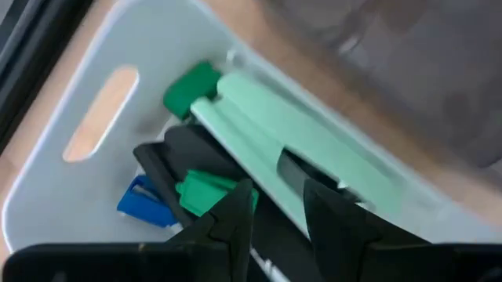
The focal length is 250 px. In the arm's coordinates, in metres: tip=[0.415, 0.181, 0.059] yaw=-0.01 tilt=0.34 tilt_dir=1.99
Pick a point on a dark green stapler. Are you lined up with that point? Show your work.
Dark green stapler: pixel (196, 188)
Where the gripper would land: (278, 179)
Error right in the picture ≈ -0.042 m
Error up in the picture ≈ -0.004 m
Picture right, in the arm's axes = (cos(yaw), sin(yaw)) = (cos(-0.01), sin(-0.01)) = (1.000, -0.010)
Picture up, in the arm's axes = (-sin(yaw), cos(yaw)) = (0.010, 1.000)
Move = error right * picture right + error up * picture up = -0.042 * (1.000, -0.010) + (-0.004) * (0.010, 1.000) = (-0.042, -0.004) m
Goal = tip + move = (0.415, 0.181) + (-0.042, -0.004) = (0.373, 0.177) m
Length of the move = sqrt((-0.042)^2 + (-0.004)^2) = 0.042 m
Lined up (within 0.02 m)? 0.042 >= 0.02, so no
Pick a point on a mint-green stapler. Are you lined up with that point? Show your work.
Mint-green stapler: pixel (298, 149)
Where the gripper would land: (278, 179)
Error right in the picture ≈ 0.010 m
Error up in the picture ≈ 0.015 m
Picture right, in the arm's axes = (cos(yaw), sin(yaw)) = (cos(-0.01), sin(-0.01)) = (1.000, -0.010)
Picture up, in the arm's axes = (-sin(yaw), cos(yaw)) = (0.010, 1.000)
Move = error right * picture right + error up * picture up = 0.010 * (1.000, -0.010) + 0.015 * (0.010, 1.000) = (0.010, 0.015) m
Goal = tip + move = (0.415, 0.181) + (0.010, 0.015) = (0.425, 0.196) m
Length of the move = sqrt(0.010^2 + 0.015^2) = 0.018 m
Lined up (within 0.02 m)? 0.018 < 0.02, so yes
